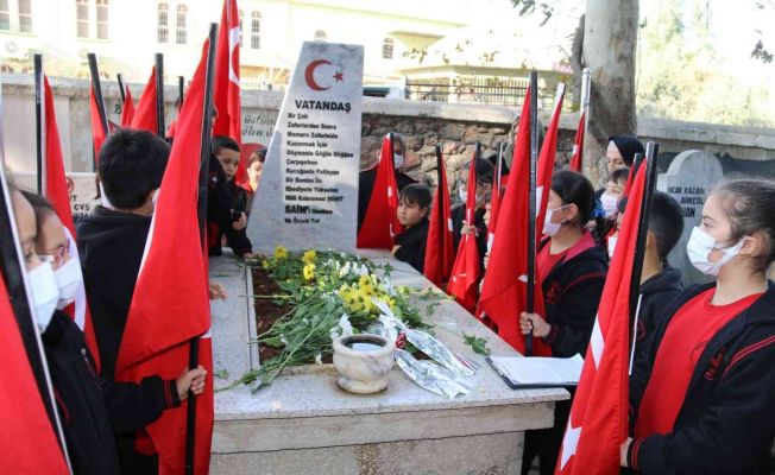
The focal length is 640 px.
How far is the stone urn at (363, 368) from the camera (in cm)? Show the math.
Opposite edges: (332, 361), (394, 361)
Real size: about 21.0 cm
Apparent size = 394 - 332 = 62 px
Depth = focal length * real size / apparent size = 640 * 21.0 / 62 = 216.8 cm
